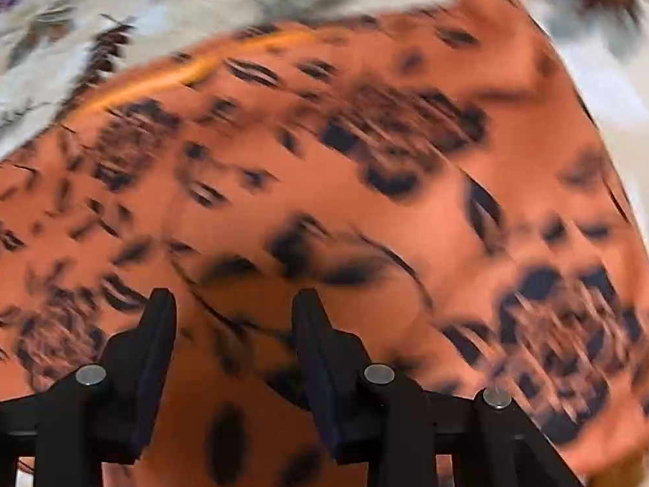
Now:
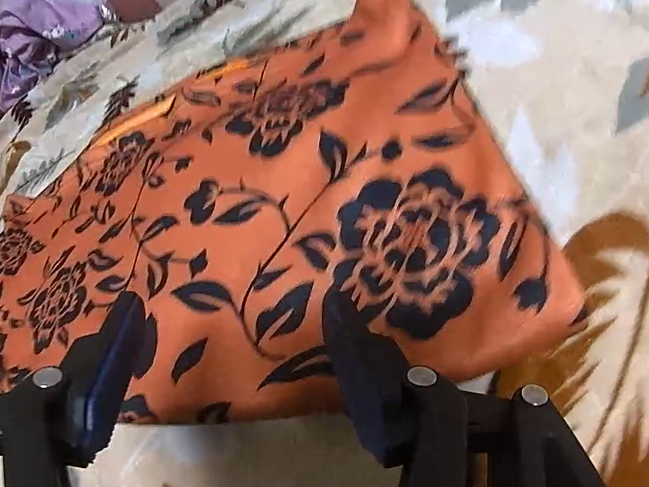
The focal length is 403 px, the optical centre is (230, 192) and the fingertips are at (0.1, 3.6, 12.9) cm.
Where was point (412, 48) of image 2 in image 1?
[549, 86]
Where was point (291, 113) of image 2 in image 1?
[412, 137]
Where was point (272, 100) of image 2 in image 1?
[374, 107]
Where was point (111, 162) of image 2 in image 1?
[112, 136]
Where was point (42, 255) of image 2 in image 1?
[21, 257]
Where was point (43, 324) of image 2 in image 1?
[42, 369]
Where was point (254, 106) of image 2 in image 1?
[346, 107]
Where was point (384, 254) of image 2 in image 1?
[541, 356]
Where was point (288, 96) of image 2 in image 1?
[395, 105]
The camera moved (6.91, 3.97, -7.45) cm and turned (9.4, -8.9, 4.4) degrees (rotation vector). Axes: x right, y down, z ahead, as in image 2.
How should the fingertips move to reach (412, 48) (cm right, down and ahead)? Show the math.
Same point in image 1: (549, 86)
Lens distortion: too large to triangulate
Depth: about 20.3 cm
Right of the camera: about 10.4 cm
Down from the camera: about -8.2 cm
From the fingertips = (right, down, depth) - fingertips = (10.4, -8.2, 20.3) - (0.1, 3.6, 12.9) = (10.3, -11.8, 7.4) cm
Is that point where the fingertips would close? no
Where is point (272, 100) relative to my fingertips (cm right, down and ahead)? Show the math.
Same point in image 1: (374, 107)
Lens distortion: small
Corrected for the turn = (374, 107) rotated by (-9.4, 8.9, -4.4) degrees = (440, 157)
Parallax in x = 440 - 272 = 168 px
Pixels from centre = 440 - 230 = 210 px
Depth = (focal length * move right - pixels from centre * move ahead) / parallax = (403 * 6.91 - 210 * (-7.45)) / 168 = (2784.73 - (-1564.5)) / 168 = 4349.23 / 168 = 25.9 cm
Right of the camera: about 2.8 cm
Down from the camera: about -6.0 cm
From the fingertips = (right, down, depth) - fingertips = (2.8, -6.0, 25.9) - (0.1, 3.6, 12.9) = (2.7, -9.6, 13.0) cm
Is that point where the fingertips would close? no
